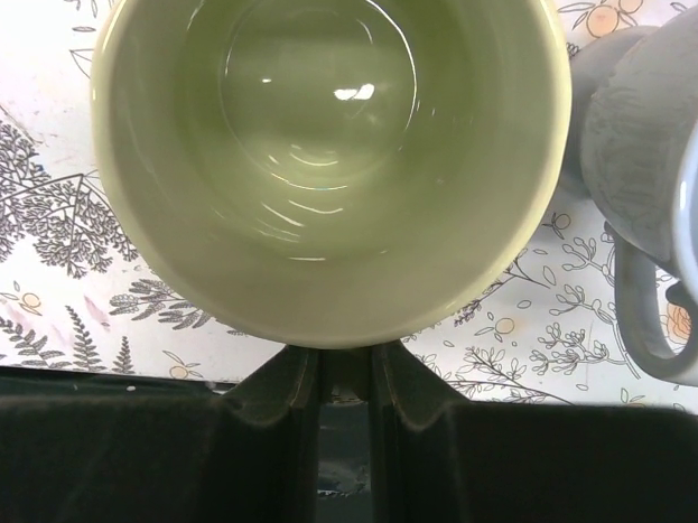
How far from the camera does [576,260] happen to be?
196 millimetres

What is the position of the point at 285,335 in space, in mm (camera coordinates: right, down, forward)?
(-14, 17, 100)

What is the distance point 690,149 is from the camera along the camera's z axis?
84 mm

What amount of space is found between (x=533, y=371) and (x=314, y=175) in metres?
0.147

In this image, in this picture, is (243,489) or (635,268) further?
(635,268)

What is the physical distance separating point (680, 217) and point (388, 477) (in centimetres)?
8.0

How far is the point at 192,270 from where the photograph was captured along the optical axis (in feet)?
0.317

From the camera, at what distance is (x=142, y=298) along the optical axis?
20.0cm

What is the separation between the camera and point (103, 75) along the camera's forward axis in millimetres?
83

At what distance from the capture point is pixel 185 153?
0.118m

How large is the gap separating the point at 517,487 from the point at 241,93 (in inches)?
5.84

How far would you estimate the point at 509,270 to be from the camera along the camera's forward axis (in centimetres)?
19.7

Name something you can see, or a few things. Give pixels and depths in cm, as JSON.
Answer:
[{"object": "pale green mug", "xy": [329, 161], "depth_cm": 16.4}, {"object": "grey mug", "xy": [654, 161], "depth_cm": 9.5}]

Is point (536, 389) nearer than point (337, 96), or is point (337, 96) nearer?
point (337, 96)

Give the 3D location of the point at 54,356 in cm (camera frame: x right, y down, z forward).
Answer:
(-14.3, 4.6, 21.1)

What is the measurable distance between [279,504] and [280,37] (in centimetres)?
13.7

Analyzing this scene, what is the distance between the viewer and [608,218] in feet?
0.431

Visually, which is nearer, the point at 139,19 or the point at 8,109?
the point at 139,19
